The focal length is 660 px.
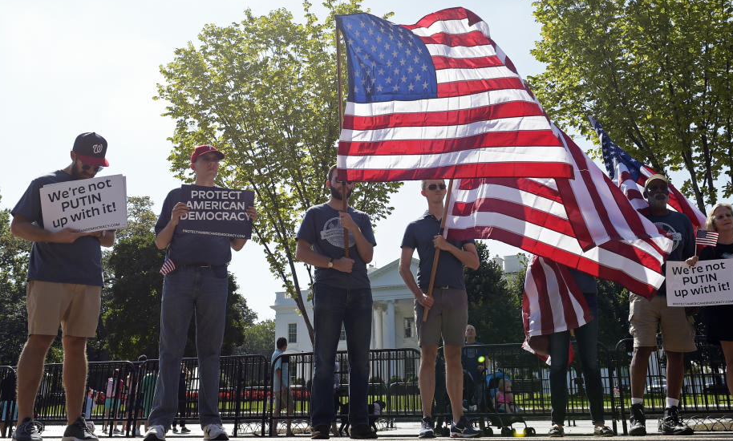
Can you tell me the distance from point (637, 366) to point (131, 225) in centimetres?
4877

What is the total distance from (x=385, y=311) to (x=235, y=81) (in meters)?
58.2

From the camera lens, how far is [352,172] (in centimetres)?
533

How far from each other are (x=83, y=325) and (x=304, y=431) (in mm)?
7550

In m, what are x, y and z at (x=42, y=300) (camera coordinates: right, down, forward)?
(-2.50, 0.61, 5.04)

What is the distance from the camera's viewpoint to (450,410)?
28.3ft

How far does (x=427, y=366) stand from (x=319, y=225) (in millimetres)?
1675

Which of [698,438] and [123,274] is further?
[123,274]

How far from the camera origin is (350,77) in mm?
5722

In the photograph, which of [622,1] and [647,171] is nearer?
[647,171]

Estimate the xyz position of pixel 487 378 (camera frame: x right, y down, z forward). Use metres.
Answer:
(1.62, 2.11, 8.76)

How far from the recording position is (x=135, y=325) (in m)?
44.1

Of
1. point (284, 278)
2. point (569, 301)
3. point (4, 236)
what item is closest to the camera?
point (569, 301)

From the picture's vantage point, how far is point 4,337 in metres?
51.1

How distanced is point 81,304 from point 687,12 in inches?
644

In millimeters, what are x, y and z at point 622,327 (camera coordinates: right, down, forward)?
(18246, 7623, 46763)

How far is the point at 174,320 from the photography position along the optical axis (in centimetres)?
550

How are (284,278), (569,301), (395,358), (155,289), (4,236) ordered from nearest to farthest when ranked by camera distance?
(569,301)
(395,358)
(284,278)
(155,289)
(4,236)

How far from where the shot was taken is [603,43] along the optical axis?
56.1ft

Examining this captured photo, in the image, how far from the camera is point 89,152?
5.49 metres

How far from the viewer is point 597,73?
17.1 meters

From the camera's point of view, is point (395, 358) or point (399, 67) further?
point (395, 358)

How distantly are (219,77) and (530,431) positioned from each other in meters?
14.0
